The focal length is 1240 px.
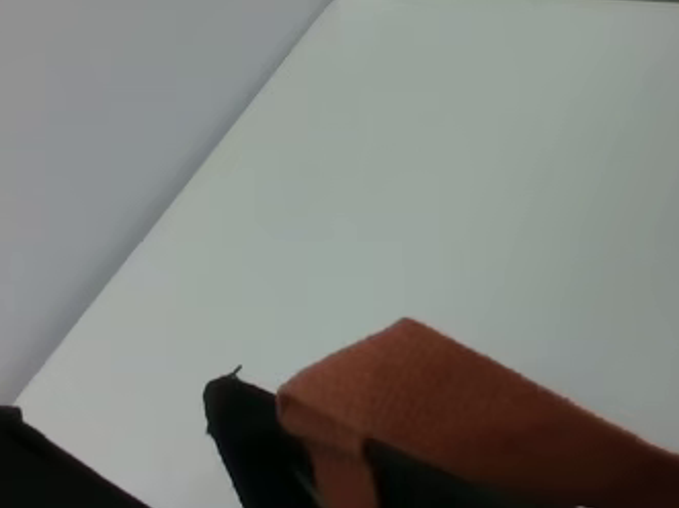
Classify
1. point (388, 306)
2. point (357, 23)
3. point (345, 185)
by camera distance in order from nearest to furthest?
point (388, 306) < point (345, 185) < point (357, 23)

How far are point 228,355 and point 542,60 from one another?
9.07 inches

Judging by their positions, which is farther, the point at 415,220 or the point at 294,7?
the point at 294,7

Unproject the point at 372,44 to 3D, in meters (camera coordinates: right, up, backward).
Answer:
(0.021, 0.134, -0.787)

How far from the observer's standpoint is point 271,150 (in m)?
0.784

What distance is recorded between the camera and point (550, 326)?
529 millimetres

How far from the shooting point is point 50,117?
79.6 cm

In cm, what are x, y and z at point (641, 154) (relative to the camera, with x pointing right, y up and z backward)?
(13.8, 4.5, -55.8)

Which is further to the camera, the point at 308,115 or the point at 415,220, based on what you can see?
the point at 308,115

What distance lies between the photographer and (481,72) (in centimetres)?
68.6

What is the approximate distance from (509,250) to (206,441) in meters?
0.186

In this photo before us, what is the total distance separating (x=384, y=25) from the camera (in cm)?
79.1

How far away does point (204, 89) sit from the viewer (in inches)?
33.15

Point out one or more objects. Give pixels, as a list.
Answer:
- handle [604, 466]

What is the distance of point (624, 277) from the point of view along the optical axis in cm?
51.8

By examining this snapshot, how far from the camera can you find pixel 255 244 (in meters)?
0.726

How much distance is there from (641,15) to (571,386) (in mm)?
223

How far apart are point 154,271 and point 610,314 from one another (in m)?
0.352
